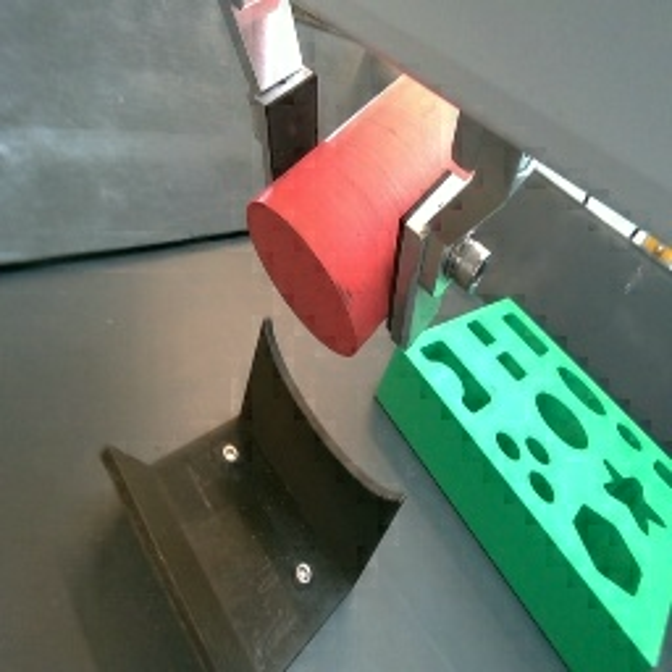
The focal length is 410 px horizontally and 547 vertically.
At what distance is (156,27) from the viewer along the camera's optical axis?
0.403 meters

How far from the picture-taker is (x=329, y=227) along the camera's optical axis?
12.0 centimetres

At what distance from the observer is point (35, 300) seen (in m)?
0.303

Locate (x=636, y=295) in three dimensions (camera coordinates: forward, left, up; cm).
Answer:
(49.4, -37.6, 3.7)

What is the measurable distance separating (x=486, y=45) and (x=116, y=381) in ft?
0.952

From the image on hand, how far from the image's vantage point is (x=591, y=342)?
20.47 inches

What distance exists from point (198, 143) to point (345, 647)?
37.3cm

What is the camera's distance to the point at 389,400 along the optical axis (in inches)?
14.49

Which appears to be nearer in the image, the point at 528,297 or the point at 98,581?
the point at 98,581

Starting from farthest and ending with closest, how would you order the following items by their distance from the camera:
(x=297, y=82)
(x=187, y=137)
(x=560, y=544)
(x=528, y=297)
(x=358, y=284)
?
1. (x=528, y=297)
2. (x=187, y=137)
3. (x=560, y=544)
4. (x=297, y=82)
5. (x=358, y=284)

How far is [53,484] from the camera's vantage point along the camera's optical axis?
0.232 metres

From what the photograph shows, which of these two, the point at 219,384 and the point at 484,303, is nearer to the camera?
the point at 219,384

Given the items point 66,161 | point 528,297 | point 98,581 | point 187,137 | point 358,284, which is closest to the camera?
point 358,284

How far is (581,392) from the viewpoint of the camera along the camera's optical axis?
0.444 metres

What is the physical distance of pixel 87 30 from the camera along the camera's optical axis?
358 mm

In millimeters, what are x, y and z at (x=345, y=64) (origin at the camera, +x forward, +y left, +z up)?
(609, -25, 305)

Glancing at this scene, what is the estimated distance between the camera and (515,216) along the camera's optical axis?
1.853 ft

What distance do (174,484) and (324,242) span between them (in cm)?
18.5

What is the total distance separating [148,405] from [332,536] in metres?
0.144

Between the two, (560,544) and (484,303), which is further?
(484,303)

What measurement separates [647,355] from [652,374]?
0.68 inches

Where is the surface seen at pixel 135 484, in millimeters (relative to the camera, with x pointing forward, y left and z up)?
(217, 103, -59)

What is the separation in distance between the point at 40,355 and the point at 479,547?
337 millimetres
